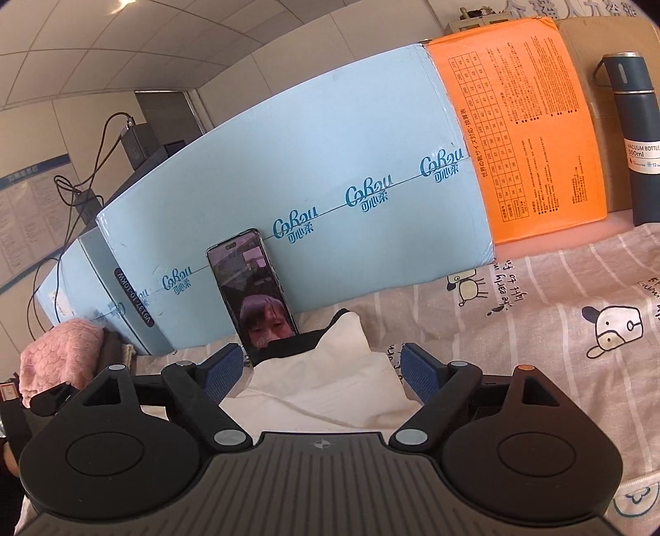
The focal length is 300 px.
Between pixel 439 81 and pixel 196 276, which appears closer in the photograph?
pixel 439 81

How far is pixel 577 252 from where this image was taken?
0.851ft

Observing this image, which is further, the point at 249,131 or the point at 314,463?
the point at 249,131

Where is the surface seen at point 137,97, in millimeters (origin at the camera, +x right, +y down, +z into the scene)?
(-2042, -1987, 2579)

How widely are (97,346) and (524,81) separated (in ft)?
2.375

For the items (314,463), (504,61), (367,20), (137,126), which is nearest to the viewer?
(314,463)

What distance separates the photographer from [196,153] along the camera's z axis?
307 mm

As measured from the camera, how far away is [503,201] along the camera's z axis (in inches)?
13.34

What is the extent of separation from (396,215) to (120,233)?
1.160ft

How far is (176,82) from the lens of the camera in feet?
9.912

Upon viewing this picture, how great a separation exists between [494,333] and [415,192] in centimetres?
17.3

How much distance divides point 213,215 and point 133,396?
0.295 metres

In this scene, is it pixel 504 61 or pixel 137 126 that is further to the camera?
pixel 137 126

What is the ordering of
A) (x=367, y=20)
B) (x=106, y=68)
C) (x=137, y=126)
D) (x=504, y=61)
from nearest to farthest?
(x=504, y=61) → (x=137, y=126) → (x=106, y=68) → (x=367, y=20)

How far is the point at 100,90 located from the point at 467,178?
347.1 centimetres

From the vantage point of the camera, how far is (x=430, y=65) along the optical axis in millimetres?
254

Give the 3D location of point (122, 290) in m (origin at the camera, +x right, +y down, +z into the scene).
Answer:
(-0.329, 0.026, 0.439)

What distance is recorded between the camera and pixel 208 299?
372 mm

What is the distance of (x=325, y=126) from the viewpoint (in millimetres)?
289

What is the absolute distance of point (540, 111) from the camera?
0.263m

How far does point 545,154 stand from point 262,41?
394.0cm

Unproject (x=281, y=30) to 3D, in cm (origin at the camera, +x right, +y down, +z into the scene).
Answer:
(-45.4, -291.7, 280.7)

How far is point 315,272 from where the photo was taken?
348 millimetres
